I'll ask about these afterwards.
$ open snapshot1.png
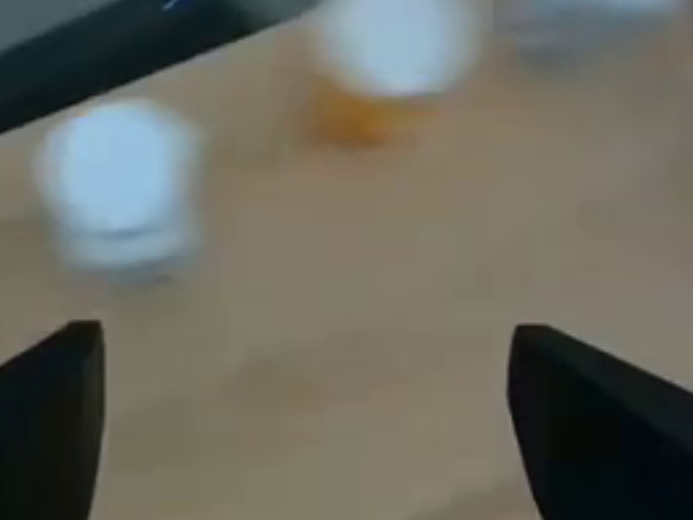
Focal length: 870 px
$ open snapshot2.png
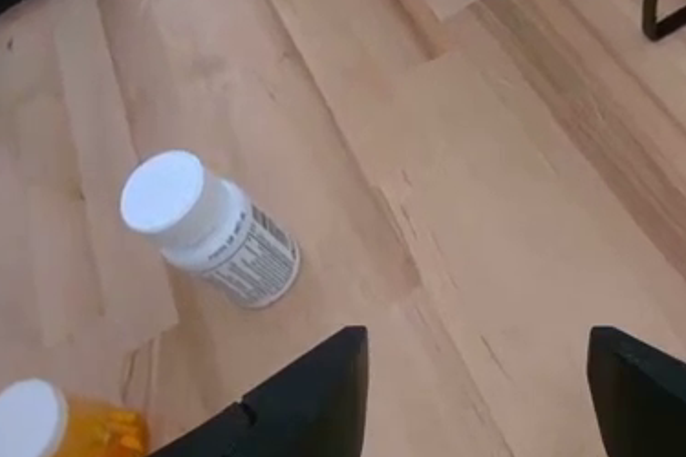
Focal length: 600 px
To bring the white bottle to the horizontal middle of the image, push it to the right.
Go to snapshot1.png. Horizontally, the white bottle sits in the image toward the left.
